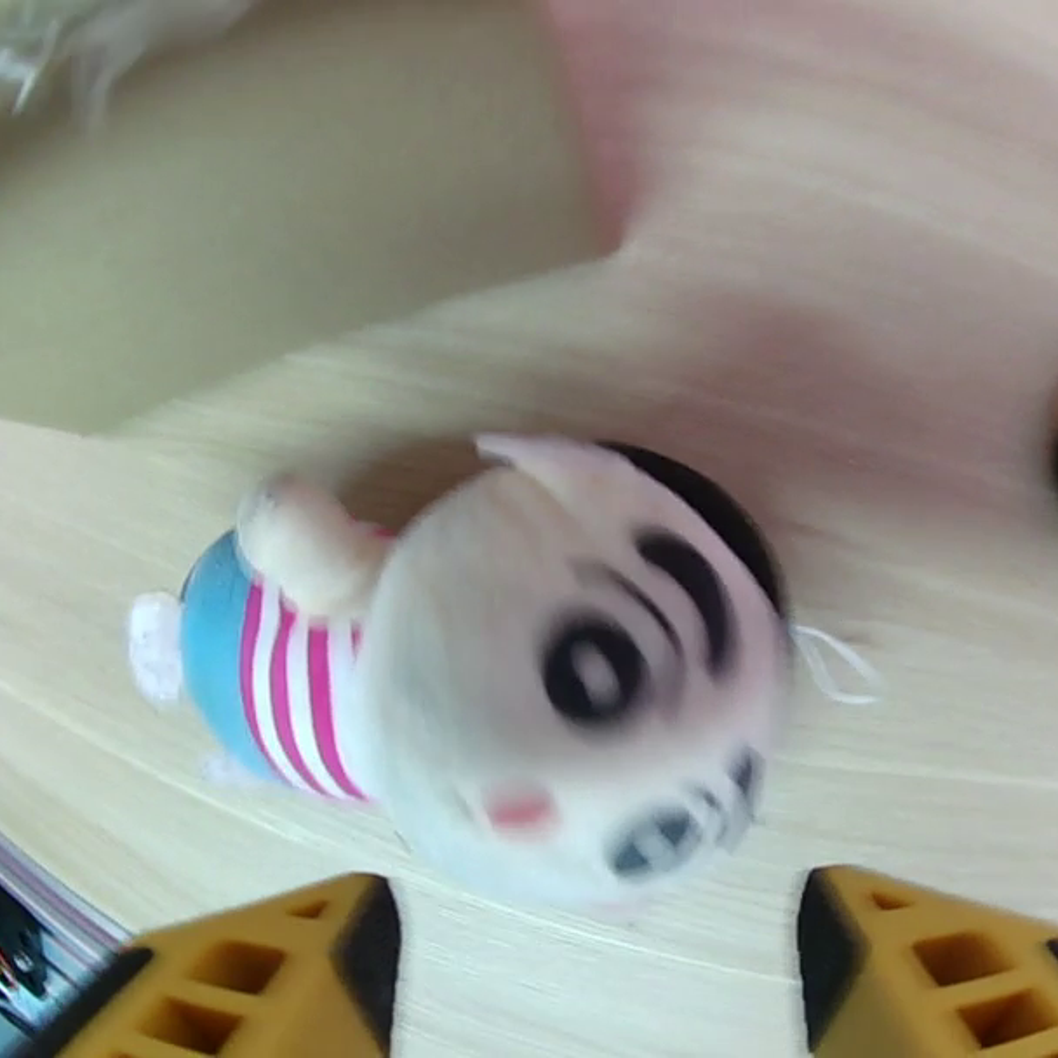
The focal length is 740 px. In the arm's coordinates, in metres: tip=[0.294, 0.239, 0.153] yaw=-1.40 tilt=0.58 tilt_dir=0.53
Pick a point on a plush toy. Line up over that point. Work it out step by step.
Plush toy: at (575, 733)
Where the gripper would land: (644, 826)
Gap right in the image ≈ -0.012 m
Gap up in the image ≈ 0.018 m
Image right, in the arm's axes = (cos(yaw), sin(yaw)) = (cos(-1.40), sin(-1.40)) = (0.170, -0.985)
Image up, in the arm's axes = (-sin(yaw), cos(yaw)) = (0.985, 0.170)
Move = gap right · image right + gap up · image up = -0.012 · (0.170, -0.985) + 0.018 · (0.985, 0.170) = (0.016, 0.015) m
Target = tip + move = (0.294, 0.239) + (0.016, 0.015) = (0.310, 0.254) m
Length of the move = √(0.016² + 0.015²) = 0.022 m
Lined up before moving (within 0.02 m)? 0.022 ≥ 0.02, so no
